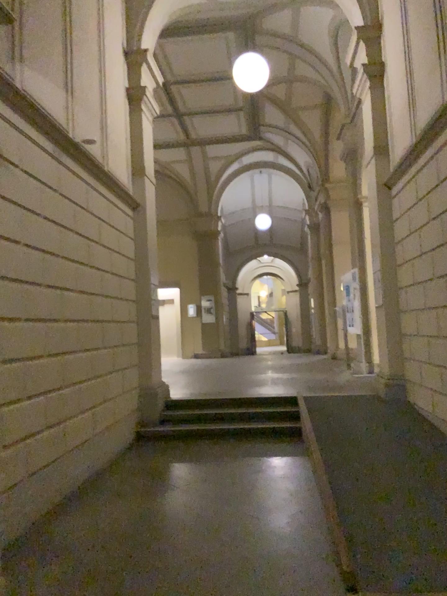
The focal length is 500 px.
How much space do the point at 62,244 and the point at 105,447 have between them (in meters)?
2.11

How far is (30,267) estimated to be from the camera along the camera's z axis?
12.1 feet

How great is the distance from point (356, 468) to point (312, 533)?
0.90 meters

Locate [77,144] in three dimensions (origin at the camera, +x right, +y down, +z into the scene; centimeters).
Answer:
(-139, -140, 473)

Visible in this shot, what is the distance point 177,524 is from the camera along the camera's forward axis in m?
3.36

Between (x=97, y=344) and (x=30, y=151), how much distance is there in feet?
6.66

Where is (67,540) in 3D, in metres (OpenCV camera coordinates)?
(-0.99, 1.59, 3.17)

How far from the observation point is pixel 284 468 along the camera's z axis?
4.46 meters

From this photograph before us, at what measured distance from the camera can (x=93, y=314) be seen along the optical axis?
4.88 meters

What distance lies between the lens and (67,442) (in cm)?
418

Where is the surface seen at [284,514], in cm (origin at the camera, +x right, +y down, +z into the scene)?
(43, 154, 344)

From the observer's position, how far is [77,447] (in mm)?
4371

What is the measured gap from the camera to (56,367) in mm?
4027

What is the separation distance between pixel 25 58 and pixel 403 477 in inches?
170

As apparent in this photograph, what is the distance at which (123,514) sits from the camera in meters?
3.56

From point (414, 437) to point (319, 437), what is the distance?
0.85m

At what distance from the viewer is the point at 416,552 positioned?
2.72m
